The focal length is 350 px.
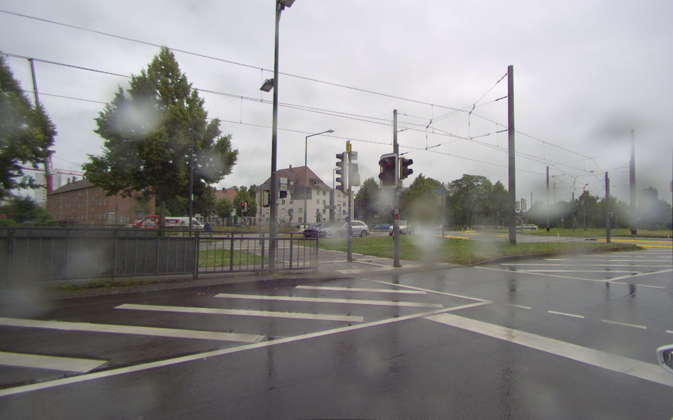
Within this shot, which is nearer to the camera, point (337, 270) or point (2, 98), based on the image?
point (337, 270)

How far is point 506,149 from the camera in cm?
1688

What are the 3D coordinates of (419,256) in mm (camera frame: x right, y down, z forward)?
(2798, 1457, 12012)

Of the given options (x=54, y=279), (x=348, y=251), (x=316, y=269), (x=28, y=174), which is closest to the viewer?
(x=54, y=279)

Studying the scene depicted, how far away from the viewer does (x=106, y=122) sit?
26.2 m

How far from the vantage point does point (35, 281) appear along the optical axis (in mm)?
5993

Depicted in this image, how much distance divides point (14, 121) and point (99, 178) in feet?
18.3

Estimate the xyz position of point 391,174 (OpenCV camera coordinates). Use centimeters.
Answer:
(150, -104, 991)

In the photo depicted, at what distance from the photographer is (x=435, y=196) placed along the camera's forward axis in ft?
85.8

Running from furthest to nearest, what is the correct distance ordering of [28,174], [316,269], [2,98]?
[28,174]
[2,98]
[316,269]

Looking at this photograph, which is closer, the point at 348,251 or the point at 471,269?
the point at 471,269

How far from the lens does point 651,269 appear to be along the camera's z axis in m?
9.41

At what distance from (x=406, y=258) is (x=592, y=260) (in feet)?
19.2

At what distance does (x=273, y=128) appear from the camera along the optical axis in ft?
26.9

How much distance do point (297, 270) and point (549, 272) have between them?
6.40m

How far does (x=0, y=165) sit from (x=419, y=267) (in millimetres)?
28864

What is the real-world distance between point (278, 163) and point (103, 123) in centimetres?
1701

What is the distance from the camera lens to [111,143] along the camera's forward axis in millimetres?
25310

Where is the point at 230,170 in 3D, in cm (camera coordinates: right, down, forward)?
(-1014, -376, 3210)

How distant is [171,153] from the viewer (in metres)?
26.9

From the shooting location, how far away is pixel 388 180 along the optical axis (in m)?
10.1

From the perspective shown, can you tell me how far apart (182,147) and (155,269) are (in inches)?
947
